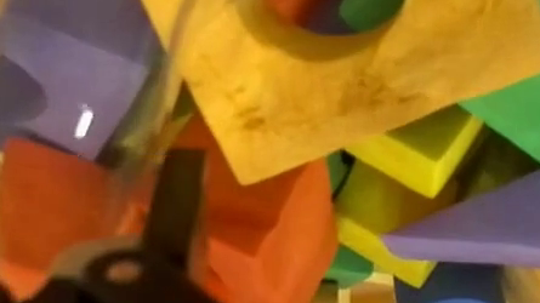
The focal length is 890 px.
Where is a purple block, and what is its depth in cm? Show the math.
Location: (73, 30)
Endpoints: (4, 10), (147, 75)
Apparent size = √((147 - 4)² + (75 - 10)²) = 157 px
Physical size ≈ 3.7 cm
Distance from the camera = focal length × physical size / apparent size = 890 × 3.7 / 157 = 21.0 cm
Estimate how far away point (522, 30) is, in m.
0.18
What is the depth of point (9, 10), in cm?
21.1
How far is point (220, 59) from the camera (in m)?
0.19
